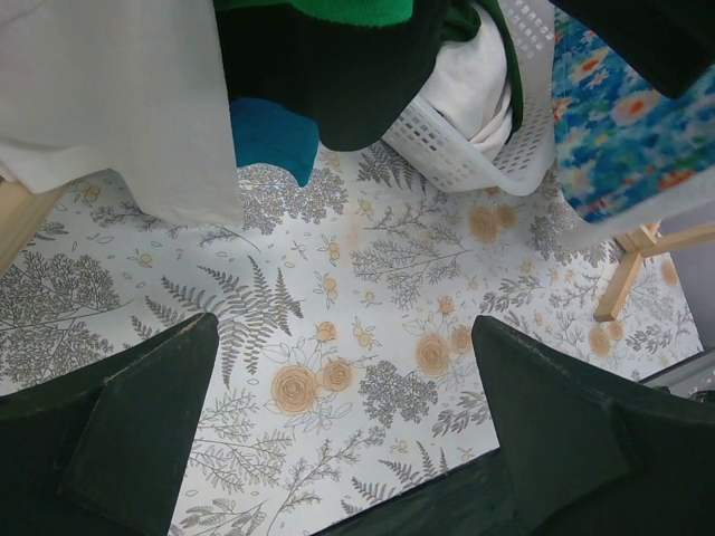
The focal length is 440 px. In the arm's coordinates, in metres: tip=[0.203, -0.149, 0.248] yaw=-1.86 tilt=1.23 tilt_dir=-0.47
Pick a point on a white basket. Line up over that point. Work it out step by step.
White basket: at (428, 142)
Spot straight below the gripper: (213, 372)
Error right in the picture ≈ 0.161 m
Error up in the picture ≈ 0.214 m
Picture right, in the arm's axes = (cos(yaw), sin(yaw)) = (cos(-1.86), sin(-1.86)) = (-0.285, -0.958)
Picture up, in the arm's axes = (-sin(yaw), cos(yaw)) = (0.958, -0.285)
Move = error right × picture right + error up × picture up = 0.161 × (-0.285, -0.958) + 0.214 × (0.958, -0.285) = (0.159, -0.215) m
New position = tip + move = (0.203, -0.149) + (0.159, -0.215) = (0.362, -0.364) m
Distance to move = √(0.159² + (-0.215)²) = 0.267 m
Lined up to begin with (within 0.02 m)? 0.267 ≥ 0.02, so no
